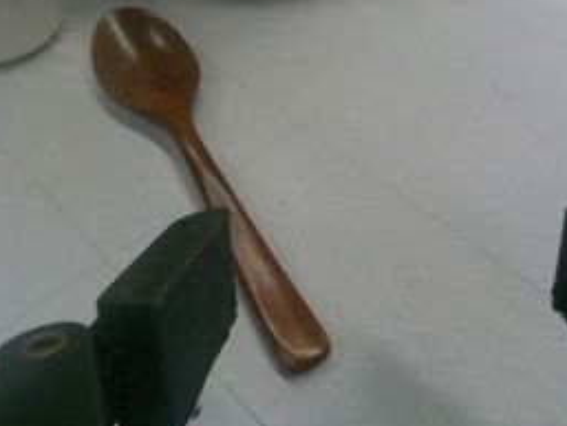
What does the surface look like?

It is a pale, whitish flat surface with thin lines across it.

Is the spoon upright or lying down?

Lying down

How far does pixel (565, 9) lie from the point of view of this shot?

The depth of pixel (565, 9) is 10.2 inches.

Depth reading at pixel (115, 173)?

The range from the camera to pixel (115, 173) is 7.7 inches.

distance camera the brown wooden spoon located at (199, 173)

The brown wooden spoon located at (199, 173) has a depth from the camera of 7.4 inches.

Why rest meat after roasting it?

Resting lets the juices settle so the meat stays moist when it is cut.

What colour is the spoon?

Brown

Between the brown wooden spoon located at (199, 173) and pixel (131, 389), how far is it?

A straight line from pixel (131, 389) to the brown wooden spoon located at (199, 173) would be 4.8 inches long.

